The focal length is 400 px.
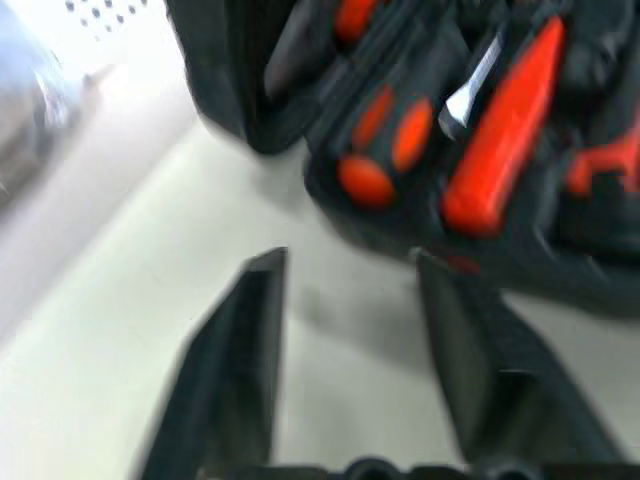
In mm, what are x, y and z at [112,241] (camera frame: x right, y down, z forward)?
(-103, -1, 195)

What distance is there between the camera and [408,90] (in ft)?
0.47

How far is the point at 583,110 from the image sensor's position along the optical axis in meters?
0.13

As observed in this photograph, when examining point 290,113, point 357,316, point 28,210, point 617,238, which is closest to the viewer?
point 617,238

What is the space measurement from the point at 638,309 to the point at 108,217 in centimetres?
22.4

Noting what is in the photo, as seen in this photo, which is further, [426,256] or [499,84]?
[499,84]

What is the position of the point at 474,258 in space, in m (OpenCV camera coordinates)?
(0.043, 0.004, 0.109)

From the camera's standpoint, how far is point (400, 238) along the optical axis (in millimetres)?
119

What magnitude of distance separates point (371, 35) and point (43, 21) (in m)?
0.29

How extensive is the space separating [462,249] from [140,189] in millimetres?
172

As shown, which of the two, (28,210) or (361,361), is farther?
(28,210)

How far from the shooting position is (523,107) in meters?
0.13

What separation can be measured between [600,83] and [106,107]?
1.003 feet

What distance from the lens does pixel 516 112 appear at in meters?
0.13

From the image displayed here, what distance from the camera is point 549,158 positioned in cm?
11.9

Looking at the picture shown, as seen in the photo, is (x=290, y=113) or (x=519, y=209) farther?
(x=290, y=113)

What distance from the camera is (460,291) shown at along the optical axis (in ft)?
0.31

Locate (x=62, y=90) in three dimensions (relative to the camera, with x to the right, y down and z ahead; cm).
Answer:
(-18.5, -11.0, 28.0)

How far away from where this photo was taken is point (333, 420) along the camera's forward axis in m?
0.10

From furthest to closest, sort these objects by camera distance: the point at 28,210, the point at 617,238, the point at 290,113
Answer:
the point at 28,210 → the point at 290,113 → the point at 617,238

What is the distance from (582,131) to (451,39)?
6.4 cm

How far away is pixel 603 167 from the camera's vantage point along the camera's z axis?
11.2cm
